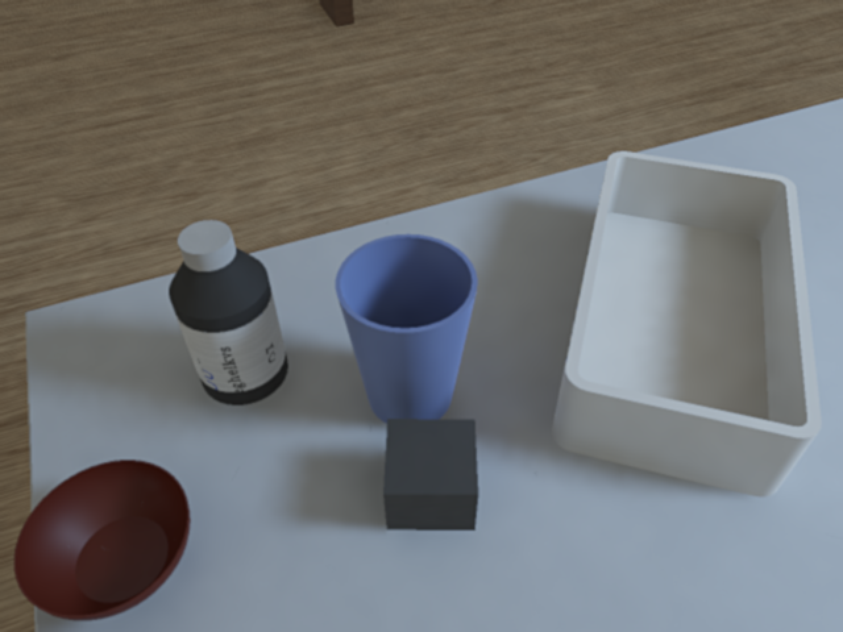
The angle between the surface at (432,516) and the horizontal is 90°.
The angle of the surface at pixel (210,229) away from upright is 90°.
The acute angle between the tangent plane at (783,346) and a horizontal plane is 90°.
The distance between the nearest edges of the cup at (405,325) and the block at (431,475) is 1.6 cm.
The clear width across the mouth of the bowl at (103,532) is 8.6 cm.
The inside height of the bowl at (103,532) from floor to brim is 3.0 cm.
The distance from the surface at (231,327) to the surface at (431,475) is 14.6 cm.
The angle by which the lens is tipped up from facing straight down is 43°.
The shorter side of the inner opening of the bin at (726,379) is 12.4 cm.
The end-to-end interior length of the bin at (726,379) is 23.3 cm.
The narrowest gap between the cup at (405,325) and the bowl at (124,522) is 12.0 cm.
